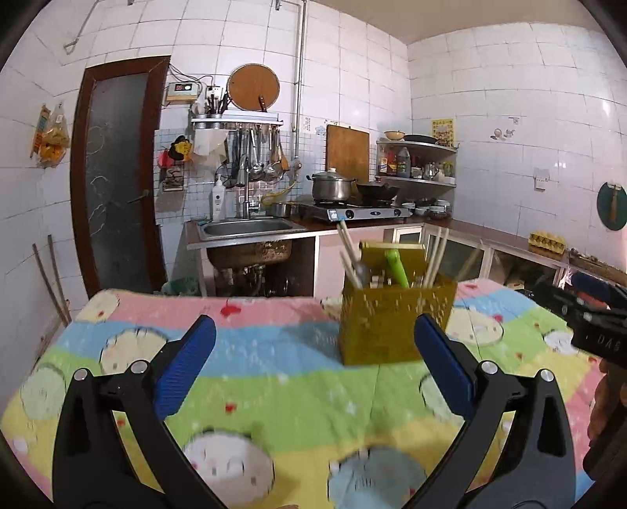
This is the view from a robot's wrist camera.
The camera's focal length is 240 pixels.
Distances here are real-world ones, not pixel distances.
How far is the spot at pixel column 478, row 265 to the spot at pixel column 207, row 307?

1.54 metres

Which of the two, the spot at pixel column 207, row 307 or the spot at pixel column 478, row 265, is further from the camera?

The spot at pixel column 478, row 265

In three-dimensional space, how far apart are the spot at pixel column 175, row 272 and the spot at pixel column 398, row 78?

2.71 metres

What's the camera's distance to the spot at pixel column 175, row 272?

1.43 metres

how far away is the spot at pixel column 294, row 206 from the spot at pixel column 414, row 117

1.71 metres

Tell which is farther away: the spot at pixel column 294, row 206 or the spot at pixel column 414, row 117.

The spot at pixel column 414, row 117

